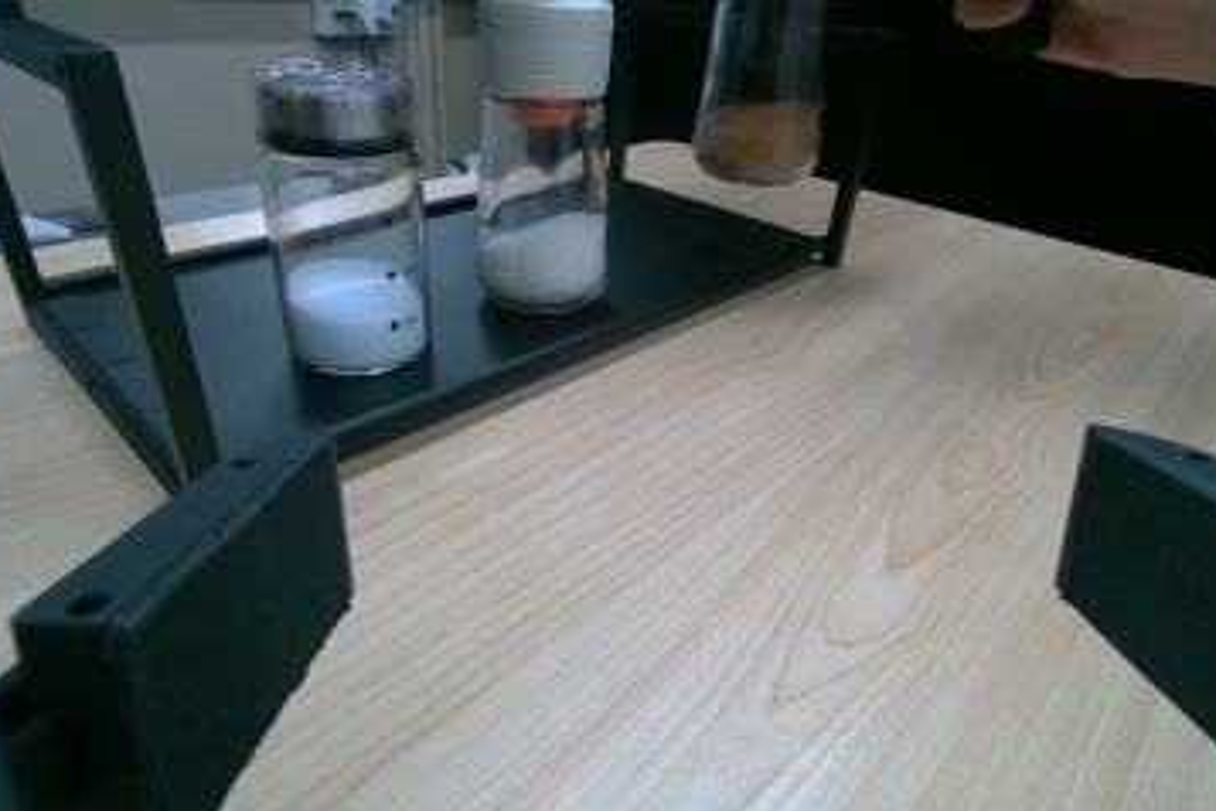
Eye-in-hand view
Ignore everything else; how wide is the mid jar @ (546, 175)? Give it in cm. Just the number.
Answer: 6.4
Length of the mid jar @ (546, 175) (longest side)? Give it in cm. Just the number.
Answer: 10.3
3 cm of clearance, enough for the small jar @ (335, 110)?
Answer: no
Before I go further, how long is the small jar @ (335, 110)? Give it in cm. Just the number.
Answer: 12.0
